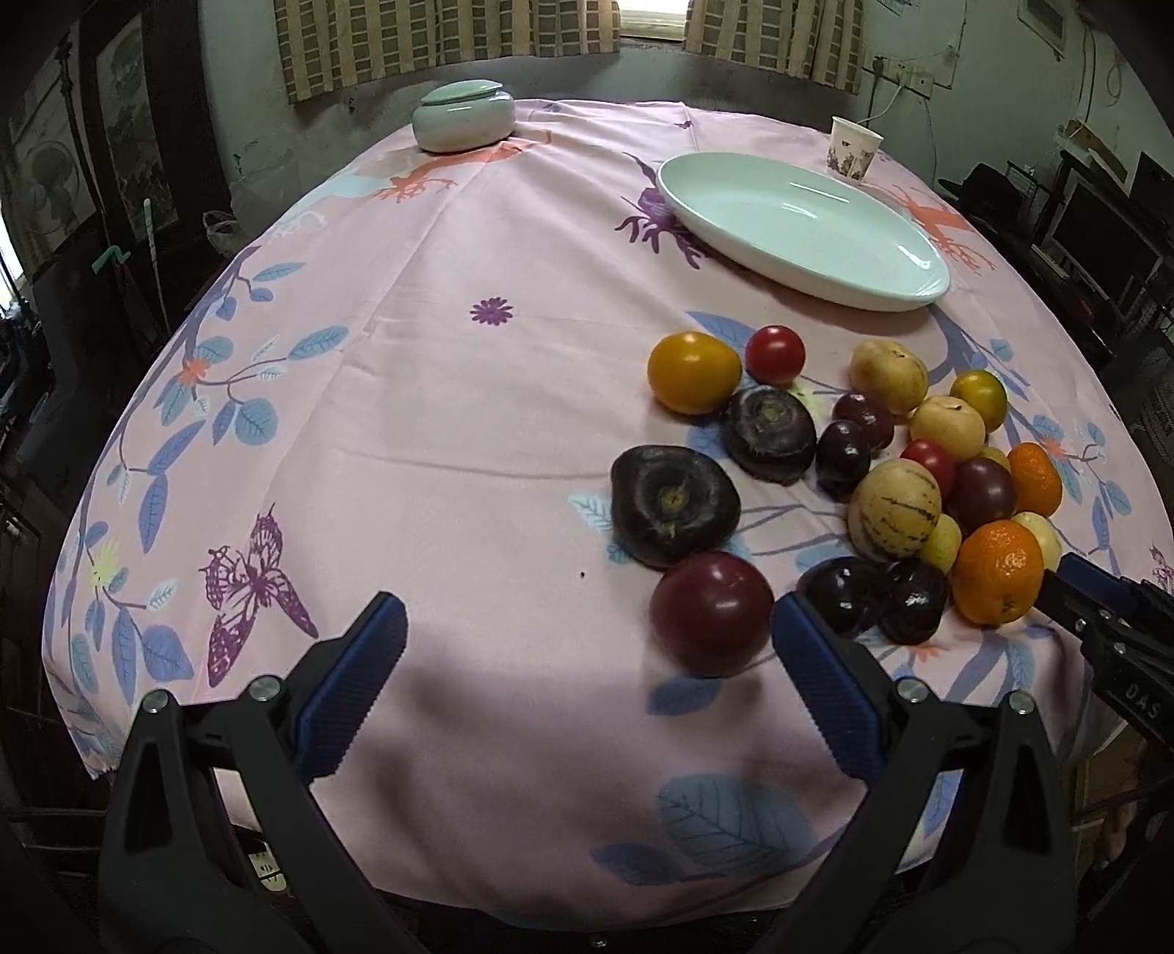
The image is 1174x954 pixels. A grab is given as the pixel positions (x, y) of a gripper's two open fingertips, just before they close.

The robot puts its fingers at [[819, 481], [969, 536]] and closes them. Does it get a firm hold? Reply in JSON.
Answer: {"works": true}

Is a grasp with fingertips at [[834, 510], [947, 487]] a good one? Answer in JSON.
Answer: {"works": true}

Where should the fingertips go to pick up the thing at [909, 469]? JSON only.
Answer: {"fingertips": [[844, 522], [947, 492]]}

